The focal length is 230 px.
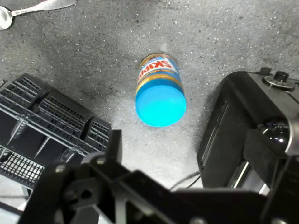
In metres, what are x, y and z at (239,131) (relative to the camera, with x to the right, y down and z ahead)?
(0.138, 0.030, 0.359)

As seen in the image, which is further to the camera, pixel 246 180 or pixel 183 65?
pixel 183 65

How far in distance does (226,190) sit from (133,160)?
0.465 m

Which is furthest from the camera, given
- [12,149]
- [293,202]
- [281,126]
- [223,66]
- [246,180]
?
[223,66]

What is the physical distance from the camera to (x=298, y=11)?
381 mm

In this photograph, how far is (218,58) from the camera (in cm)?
42.0

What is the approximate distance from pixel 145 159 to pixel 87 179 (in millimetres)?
445

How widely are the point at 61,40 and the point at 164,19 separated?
0.604ft

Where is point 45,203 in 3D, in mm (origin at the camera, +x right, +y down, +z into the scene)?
(-39, 34, 84)

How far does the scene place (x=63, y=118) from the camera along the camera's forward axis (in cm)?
41.2

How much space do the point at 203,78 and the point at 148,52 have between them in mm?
119

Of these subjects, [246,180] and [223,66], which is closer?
[246,180]

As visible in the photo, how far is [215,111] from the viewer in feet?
1.506

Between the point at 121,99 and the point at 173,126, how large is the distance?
12.8cm

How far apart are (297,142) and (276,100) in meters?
0.079

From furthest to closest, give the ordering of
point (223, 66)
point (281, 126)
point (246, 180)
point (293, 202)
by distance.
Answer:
point (223, 66)
point (246, 180)
point (281, 126)
point (293, 202)

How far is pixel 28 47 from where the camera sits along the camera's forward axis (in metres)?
0.408

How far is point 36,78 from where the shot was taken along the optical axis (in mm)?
436

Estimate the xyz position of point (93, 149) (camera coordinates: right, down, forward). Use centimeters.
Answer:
(-10.2, 6.8, 41.0)

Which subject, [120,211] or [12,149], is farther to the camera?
[12,149]

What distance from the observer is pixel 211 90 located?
45.3 centimetres

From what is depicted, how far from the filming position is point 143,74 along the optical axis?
34.9cm

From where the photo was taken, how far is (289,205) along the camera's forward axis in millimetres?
79
